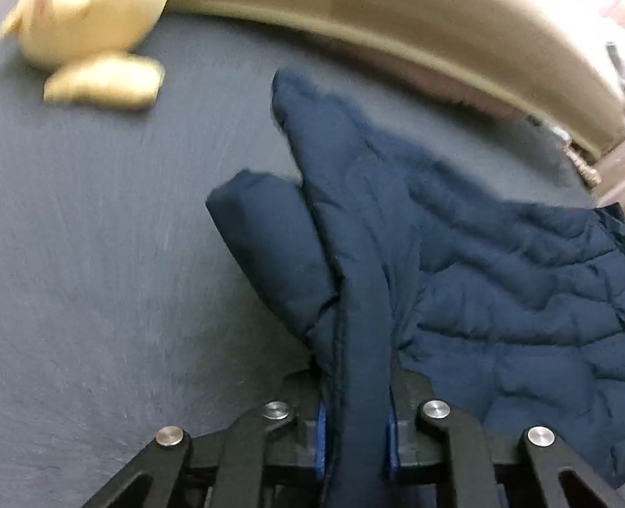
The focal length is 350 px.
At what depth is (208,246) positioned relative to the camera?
257mm

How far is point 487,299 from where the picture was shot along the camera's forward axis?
0.168 m

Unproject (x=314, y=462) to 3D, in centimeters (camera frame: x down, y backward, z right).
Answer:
(4.7, -6.7, -0.1)

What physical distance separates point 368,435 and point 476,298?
0.375 ft

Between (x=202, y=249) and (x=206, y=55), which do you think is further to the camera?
(x=206, y=55)

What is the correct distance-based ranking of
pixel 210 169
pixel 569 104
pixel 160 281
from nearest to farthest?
1. pixel 160 281
2. pixel 210 169
3. pixel 569 104

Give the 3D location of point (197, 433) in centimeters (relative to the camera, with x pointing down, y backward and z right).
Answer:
(11.0, -18.2, -7.4)

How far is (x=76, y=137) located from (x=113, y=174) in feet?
0.212

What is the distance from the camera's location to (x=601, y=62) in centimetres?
51.0

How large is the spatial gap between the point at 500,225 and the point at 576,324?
90 mm

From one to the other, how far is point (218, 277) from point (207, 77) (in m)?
0.265

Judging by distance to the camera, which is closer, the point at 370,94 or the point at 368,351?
the point at 368,351

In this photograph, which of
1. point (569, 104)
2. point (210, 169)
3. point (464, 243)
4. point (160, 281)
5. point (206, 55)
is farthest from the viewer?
point (569, 104)

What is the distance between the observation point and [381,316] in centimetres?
9.9

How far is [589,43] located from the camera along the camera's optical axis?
49.7cm

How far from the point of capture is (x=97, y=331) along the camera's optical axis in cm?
18.7

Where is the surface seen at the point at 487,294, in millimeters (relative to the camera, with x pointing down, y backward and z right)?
(23, -170, 96)

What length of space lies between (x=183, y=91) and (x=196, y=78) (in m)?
0.036

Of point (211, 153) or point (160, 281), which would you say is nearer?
point (160, 281)

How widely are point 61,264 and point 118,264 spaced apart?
1.79 inches

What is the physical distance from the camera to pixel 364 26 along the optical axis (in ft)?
1.397

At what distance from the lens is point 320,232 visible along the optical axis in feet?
0.366

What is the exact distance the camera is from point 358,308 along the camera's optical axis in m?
0.098
